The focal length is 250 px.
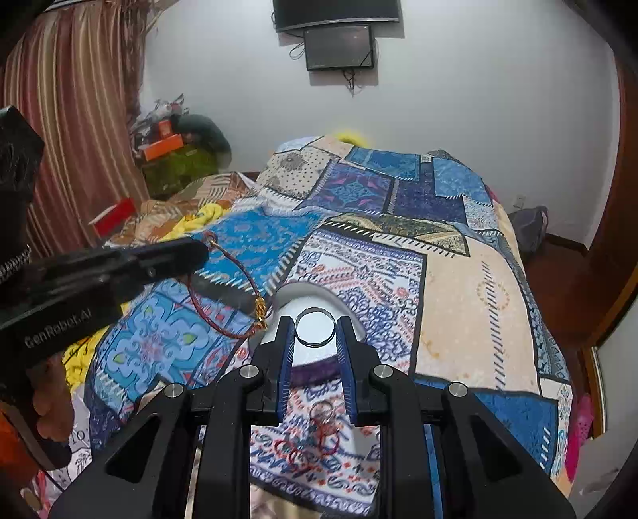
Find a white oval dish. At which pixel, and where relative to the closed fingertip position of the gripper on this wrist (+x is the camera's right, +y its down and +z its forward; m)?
(315, 296), offset (0.004, -0.005, 0.115)

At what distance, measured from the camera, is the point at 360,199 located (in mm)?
589

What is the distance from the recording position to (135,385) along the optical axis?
19.5 centimetres

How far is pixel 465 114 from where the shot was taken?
3.372ft

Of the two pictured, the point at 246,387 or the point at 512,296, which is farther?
the point at 512,296

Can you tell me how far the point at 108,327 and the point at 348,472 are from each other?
0.337 metres

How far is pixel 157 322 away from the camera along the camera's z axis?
0.813ft

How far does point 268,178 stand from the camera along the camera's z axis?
70.5 centimetres

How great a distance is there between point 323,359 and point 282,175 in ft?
1.906

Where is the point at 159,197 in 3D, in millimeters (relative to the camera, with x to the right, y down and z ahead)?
(-1143, -506, 1565)

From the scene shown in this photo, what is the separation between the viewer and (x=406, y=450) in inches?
1.78

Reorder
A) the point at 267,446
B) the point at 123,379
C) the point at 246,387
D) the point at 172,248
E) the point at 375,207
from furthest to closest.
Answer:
the point at 375,207
the point at 123,379
the point at 267,446
the point at 172,248
the point at 246,387

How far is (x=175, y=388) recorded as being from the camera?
0.065m

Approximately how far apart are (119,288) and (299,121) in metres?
1.630

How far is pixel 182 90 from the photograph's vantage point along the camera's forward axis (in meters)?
1.429

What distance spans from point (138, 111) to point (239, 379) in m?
2.450

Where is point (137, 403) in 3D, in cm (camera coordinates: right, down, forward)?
(-18.1, 14.5, 17.8)

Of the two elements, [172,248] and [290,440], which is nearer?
[172,248]

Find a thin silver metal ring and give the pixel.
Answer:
[315, 326]
